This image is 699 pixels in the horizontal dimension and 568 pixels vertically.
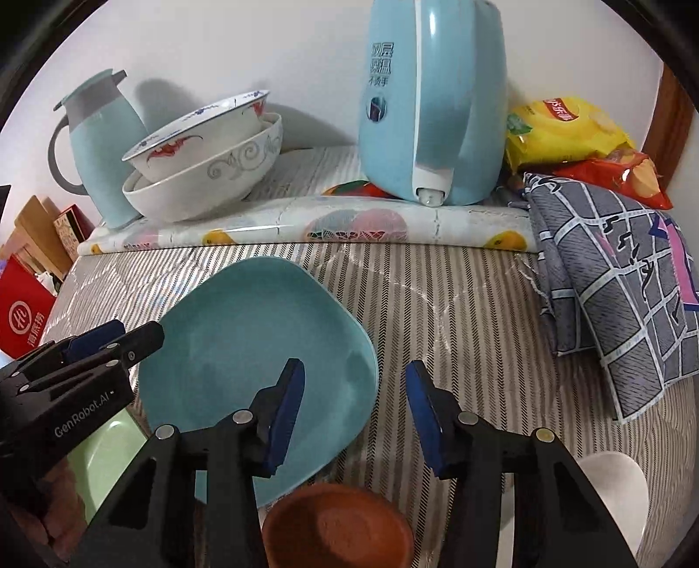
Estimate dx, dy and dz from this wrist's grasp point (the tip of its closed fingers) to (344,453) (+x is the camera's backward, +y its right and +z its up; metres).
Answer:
(-0.004, -0.007, -0.051)

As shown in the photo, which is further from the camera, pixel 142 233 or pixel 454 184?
pixel 142 233

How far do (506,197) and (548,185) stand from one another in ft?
0.254

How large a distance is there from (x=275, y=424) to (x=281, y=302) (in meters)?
0.107

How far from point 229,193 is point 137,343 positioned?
15.7 cm

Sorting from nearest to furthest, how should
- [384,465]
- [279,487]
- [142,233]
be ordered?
[279,487] < [384,465] < [142,233]

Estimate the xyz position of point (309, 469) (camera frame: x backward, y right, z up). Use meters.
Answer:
(-0.108, -0.022, -0.082)

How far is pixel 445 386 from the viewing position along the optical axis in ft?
0.491

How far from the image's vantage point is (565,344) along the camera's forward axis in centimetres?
14.0

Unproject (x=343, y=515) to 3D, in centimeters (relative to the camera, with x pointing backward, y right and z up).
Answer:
(-10.0, -0.5, -10.7)

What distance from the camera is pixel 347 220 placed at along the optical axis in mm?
197

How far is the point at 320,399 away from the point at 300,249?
12.3cm

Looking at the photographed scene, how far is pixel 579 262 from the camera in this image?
4.97 inches

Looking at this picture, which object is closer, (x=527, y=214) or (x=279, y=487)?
(x=279, y=487)

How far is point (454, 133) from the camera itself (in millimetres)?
128

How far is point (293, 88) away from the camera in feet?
0.858

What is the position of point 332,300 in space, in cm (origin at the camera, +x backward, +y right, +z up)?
(-15.5, -1.3, -0.2)

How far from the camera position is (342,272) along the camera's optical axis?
201 mm

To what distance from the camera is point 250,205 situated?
0.792 ft

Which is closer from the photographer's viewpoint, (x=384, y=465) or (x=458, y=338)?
(x=384, y=465)

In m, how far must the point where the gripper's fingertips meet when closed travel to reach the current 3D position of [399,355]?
0.043

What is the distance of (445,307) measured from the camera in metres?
0.179

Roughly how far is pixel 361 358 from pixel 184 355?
0.122m

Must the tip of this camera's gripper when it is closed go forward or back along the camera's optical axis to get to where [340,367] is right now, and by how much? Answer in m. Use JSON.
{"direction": "forward", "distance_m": 0.023}

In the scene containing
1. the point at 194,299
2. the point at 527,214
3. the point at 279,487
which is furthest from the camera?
the point at 527,214

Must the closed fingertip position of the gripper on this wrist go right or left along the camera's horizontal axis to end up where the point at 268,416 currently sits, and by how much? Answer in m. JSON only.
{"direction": "left", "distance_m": 0.028}

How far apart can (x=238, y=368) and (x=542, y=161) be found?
330 mm
